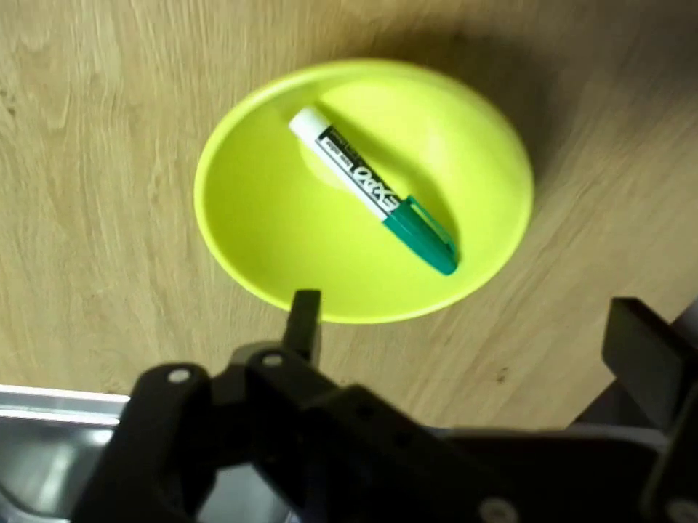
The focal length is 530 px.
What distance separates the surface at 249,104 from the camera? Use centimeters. About 23.8cm.
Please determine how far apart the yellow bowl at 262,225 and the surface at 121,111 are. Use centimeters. About 10.9cm apart.
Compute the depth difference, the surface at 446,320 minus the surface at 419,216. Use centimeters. by 13.9cm
